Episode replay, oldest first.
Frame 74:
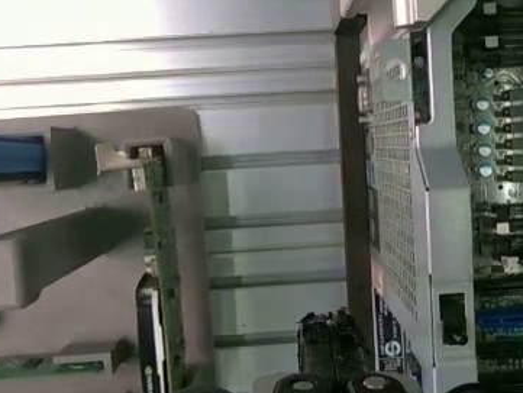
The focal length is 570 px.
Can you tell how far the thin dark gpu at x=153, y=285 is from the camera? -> Its depth is about 12.2 inches.
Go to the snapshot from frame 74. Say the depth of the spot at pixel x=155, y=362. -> 12.1 inches.
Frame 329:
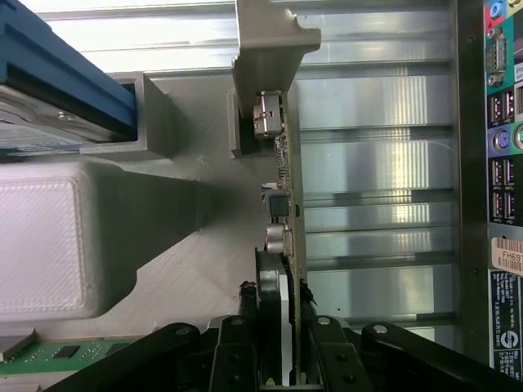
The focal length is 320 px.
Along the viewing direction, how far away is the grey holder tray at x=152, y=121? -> It's 6.4 inches away.
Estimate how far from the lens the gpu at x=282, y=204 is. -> It's about 5.0 inches away.
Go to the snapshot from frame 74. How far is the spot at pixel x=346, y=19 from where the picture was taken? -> I'd estimate 12.5 inches.
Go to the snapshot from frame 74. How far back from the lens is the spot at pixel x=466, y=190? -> That's 8.1 inches.
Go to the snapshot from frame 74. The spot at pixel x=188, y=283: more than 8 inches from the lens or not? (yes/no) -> Yes
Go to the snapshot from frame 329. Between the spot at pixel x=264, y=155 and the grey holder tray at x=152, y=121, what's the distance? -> Roughly 2.6 inches.
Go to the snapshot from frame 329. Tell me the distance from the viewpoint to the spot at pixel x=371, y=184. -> It's about 7.9 inches away.
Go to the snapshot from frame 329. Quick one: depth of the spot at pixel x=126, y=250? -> 2.7 inches, roughly.
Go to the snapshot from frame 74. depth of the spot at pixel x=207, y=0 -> That's 14.5 inches.
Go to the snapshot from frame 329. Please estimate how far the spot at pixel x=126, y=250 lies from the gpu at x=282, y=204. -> About 2.7 inches, straight-line.
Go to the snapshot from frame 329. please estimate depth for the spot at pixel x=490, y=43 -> The spot at pixel x=490, y=43 sits about 6.8 inches away.
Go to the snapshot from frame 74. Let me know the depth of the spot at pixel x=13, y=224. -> 15.0 inches.
